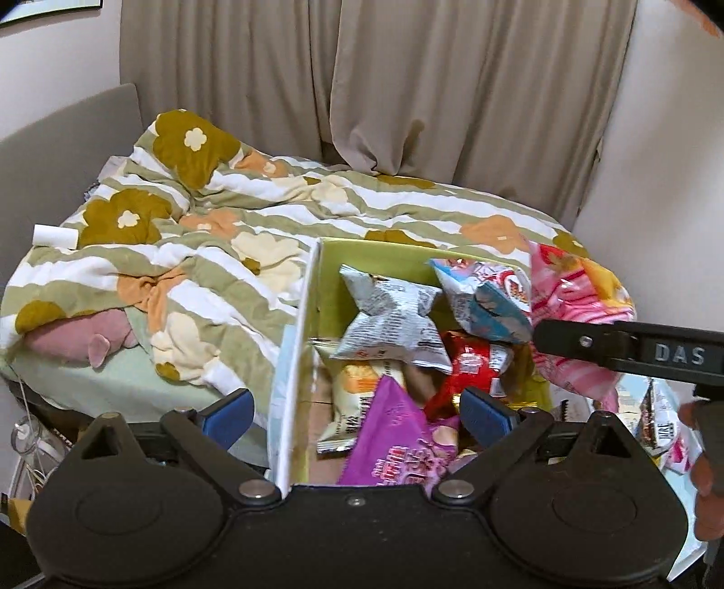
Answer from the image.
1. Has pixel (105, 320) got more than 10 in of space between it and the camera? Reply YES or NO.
YES
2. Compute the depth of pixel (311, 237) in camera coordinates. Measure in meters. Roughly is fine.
0.86 m from the camera.
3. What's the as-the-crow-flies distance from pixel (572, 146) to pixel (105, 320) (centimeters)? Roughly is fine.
Best guess: 177 cm.
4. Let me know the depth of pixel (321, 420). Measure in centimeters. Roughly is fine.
Its depth is about 32 cm.
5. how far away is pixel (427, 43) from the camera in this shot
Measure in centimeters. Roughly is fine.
Roughly 89 cm.
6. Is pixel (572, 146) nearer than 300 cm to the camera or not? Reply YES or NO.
YES
